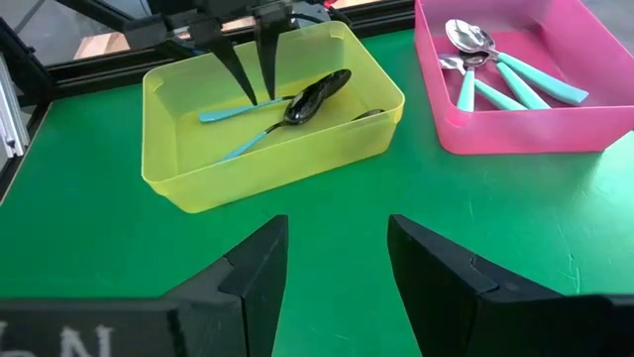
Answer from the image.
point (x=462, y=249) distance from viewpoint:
0.080 metres
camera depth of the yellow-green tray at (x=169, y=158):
0.354 metres
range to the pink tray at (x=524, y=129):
0.301 metres
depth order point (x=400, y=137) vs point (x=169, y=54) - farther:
Point (x=169, y=54)
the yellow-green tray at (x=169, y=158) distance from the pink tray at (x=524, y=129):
0.362 metres
